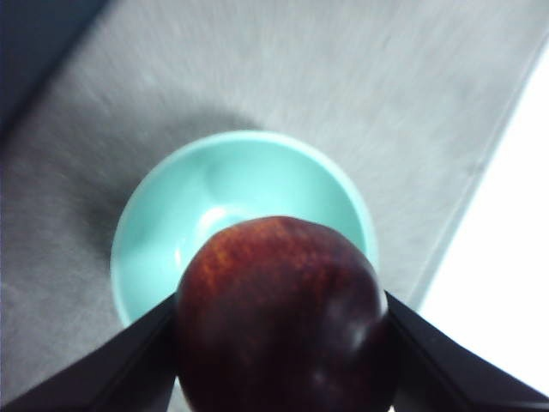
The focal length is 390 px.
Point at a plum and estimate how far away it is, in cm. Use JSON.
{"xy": [281, 316], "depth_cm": 8.6}
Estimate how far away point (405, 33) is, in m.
0.269
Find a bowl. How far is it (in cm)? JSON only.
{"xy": [231, 196], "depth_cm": 23.4}
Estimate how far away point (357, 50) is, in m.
0.260
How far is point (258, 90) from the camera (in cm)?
24.1
